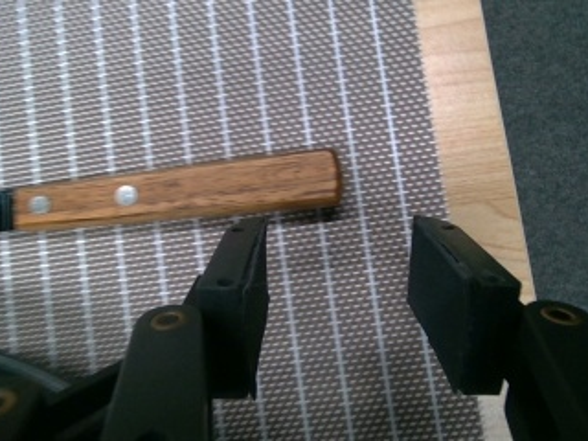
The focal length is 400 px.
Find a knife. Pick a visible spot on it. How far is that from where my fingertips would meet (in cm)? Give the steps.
Where the fingertips would meet: at (337, 243), depth ≈ 11.2 cm
Knife: at (291, 180), depth ≈ 11.0 cm
Ahead = object depth - fingertip depth = 11.0 - 11.2 = -0.2 cm
Right of the fingertips ≈ -1.3 cm
Down from the fingertips ≈ -1.7 cm
Straight-line distance = √(ahead² + right² + down²) = √((-0.2)² + (-1.3)² + (-1.7)²) = 2.1 cm
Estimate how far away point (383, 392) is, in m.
0.117
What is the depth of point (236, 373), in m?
0.072
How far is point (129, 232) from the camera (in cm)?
12.6
